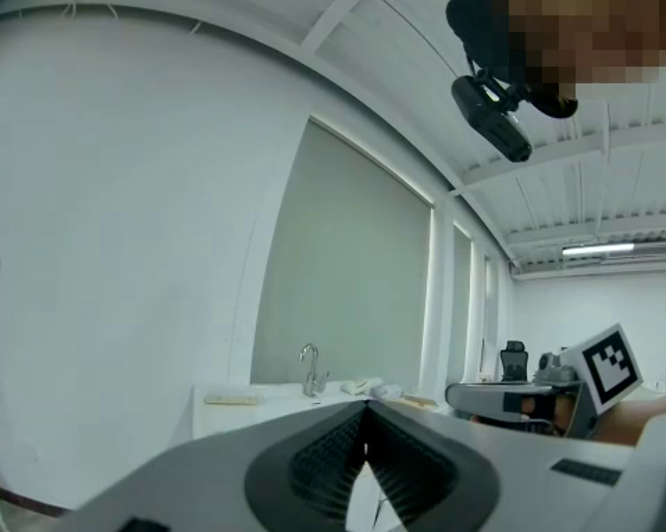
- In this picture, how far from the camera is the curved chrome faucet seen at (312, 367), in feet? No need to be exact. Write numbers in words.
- three feet
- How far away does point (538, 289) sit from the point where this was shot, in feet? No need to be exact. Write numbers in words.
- ten feet
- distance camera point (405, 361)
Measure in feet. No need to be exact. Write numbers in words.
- five feet
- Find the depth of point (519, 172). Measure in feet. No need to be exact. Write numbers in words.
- five feet
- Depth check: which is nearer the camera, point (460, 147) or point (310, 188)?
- point (310, 188)
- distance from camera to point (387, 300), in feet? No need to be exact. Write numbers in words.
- five feet
